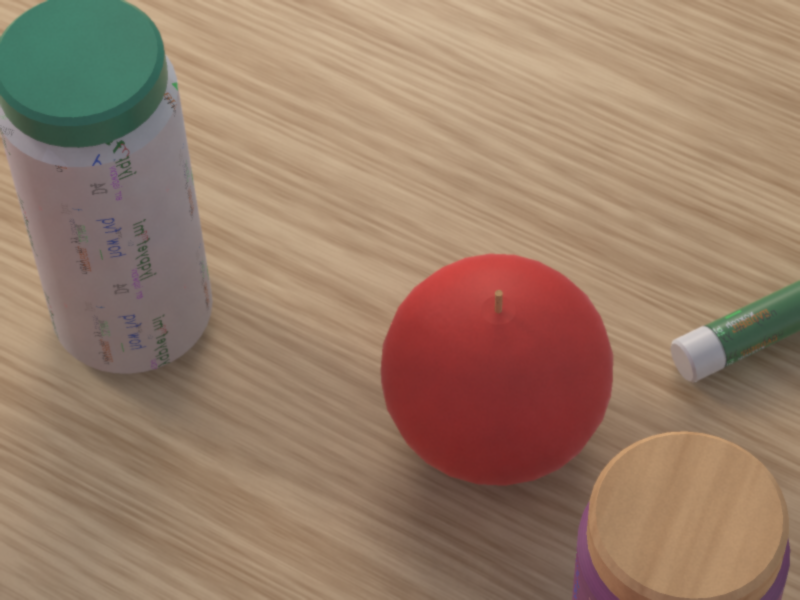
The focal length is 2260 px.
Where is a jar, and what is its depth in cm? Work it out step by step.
Location: (105, 182)
Endpoints: (18, 198), (191, 170)
Span in pixels = sqrt((191 - 18)**2 + (198 - 170)**2) = 175 px
True span ~ 5.9 cm
Distance from the camera = focal length * true span / span in pixels = 2260 * 5.9 / 175 = 76.2 cm
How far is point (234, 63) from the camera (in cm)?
91.4
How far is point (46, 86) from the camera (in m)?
0.715
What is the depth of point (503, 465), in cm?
76.0
